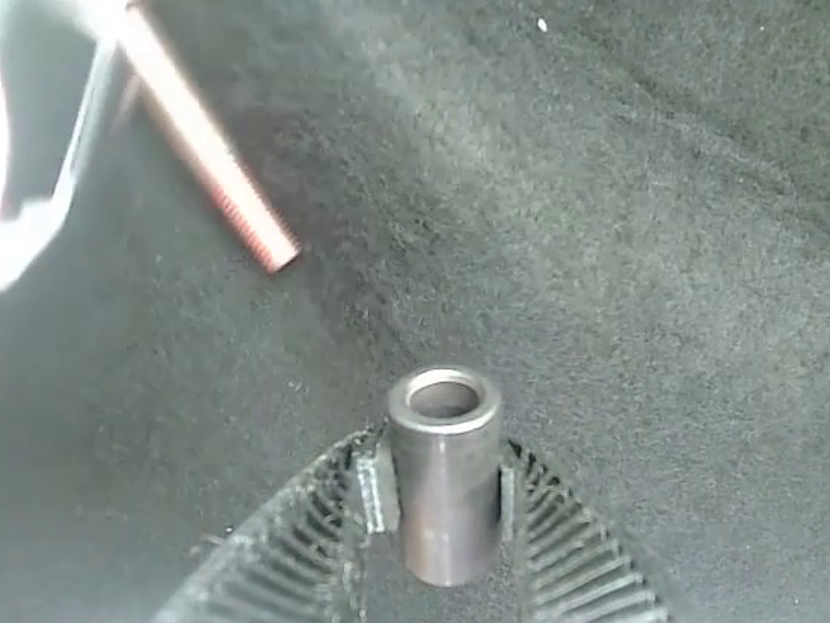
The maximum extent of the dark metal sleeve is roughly 4.2 cm.
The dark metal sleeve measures 1.8 cm across.
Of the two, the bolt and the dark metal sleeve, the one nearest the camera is the dark metal sleeve.
